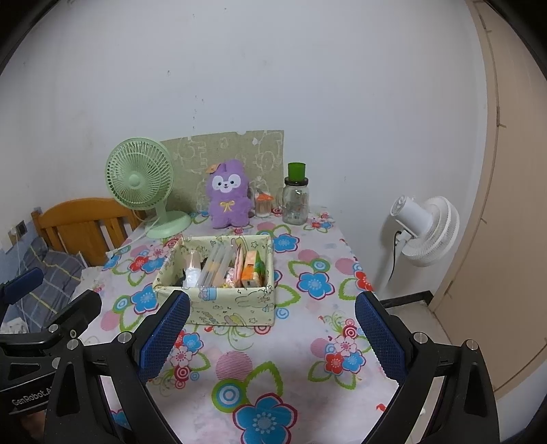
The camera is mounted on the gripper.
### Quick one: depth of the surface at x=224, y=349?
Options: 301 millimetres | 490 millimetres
301 millimetres

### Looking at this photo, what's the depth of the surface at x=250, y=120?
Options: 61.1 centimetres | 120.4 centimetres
61.1 centimetres

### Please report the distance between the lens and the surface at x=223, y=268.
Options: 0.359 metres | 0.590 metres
0.359 metres

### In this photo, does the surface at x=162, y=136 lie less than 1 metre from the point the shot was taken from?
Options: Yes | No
Yes

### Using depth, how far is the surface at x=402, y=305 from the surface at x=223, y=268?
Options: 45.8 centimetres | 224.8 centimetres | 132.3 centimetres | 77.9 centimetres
132.3 centimetres

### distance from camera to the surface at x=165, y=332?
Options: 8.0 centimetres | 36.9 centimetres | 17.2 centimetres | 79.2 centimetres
8.0 centimetres

